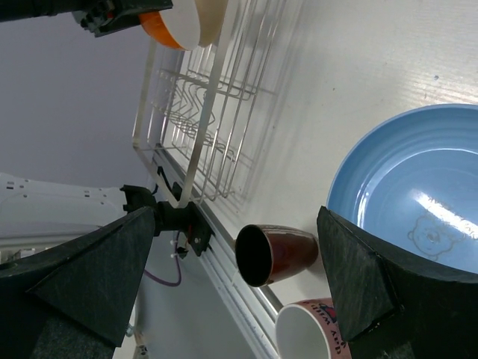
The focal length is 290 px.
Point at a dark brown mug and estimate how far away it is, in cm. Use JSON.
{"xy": [272, 253], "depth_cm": 29.5}
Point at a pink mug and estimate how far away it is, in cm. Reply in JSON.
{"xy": [308, 334], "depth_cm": 28.3}
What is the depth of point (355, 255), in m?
0.095
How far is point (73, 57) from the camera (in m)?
0.647
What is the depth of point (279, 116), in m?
0.427
